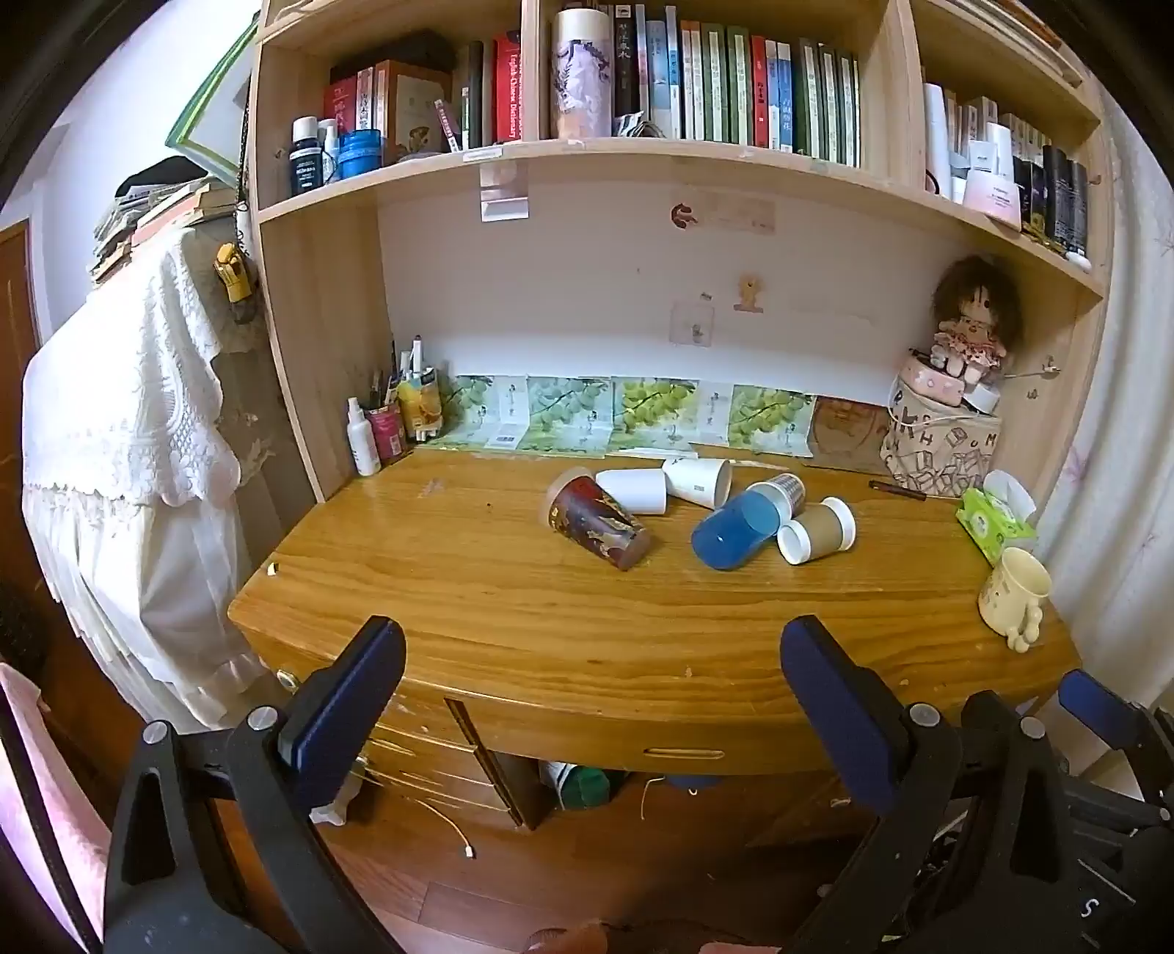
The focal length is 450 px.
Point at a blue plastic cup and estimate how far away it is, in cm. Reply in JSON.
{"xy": [735, 531], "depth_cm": 50.4}
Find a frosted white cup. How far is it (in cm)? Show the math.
Position in the image: (698, 481)
Opposite edges: (697, 459), (697, 503)
Apparent size = 503 − 459 = 44 px
True size ≈ 6.1 cm
Depth = focal length × true size ÷ apparent size = 450 × 6.1 ÷ 44 = 62.4 cm
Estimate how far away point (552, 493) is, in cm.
53.3
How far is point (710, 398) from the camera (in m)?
0.773
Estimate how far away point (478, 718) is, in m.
0.433
